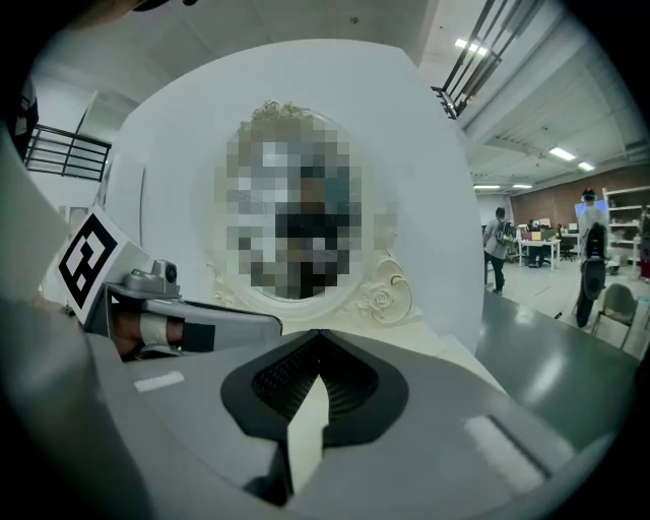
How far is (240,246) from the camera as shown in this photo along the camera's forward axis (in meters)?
0.489

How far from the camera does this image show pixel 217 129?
1.434 feet

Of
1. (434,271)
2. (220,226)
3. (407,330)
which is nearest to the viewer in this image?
(407,330)

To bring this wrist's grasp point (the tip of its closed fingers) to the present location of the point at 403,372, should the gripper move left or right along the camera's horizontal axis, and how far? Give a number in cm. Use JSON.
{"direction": "right", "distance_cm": 4.0}

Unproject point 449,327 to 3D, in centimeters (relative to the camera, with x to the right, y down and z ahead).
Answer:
(42.5, 23.7, 40.1)

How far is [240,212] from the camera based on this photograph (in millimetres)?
475

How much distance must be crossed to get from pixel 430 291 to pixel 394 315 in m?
0.146

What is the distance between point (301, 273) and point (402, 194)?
381 mm

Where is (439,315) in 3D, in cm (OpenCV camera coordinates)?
(37.4, 18.7, 40.6)

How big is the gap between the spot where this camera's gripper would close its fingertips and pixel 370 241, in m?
0.308

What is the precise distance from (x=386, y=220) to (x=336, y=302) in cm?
24.4

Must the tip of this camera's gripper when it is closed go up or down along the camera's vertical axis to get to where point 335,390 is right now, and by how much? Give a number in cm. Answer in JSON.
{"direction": "down", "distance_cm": 3.1}

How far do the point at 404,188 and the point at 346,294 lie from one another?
34.2 centimetres

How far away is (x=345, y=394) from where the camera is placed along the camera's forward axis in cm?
6.9

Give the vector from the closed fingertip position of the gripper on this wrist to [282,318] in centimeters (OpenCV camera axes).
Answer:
(-10.9, 12.8, 32.1)

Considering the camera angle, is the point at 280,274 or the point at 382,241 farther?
the point at 280,274

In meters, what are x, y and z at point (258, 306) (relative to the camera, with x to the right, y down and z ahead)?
(-0.197, 0.152, 0.442)

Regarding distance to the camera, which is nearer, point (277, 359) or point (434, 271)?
point (277, 359)

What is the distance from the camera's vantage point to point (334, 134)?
1.173 ft

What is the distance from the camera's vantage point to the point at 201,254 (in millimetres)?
514

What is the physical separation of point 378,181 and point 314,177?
18.3 cm

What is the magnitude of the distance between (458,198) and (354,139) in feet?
1.209

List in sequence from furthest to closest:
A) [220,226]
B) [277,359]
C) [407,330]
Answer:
[220,226] > [407,330] > [277,359]

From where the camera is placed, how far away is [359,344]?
78 mm

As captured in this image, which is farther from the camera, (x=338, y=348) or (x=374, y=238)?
(x=374, y=238)

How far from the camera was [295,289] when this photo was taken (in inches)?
18.64

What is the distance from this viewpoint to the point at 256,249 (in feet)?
1.585
